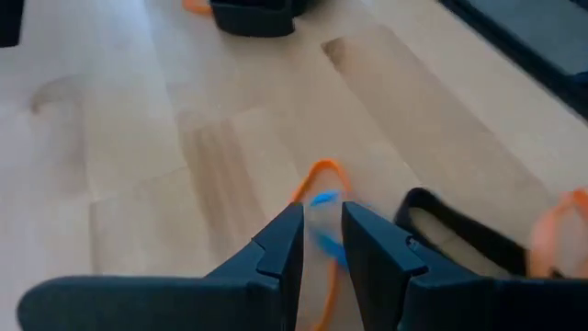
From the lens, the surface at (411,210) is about 12.3 cm away.
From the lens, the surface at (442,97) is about 15.5 cm away.
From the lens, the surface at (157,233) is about 12.7 cm away.
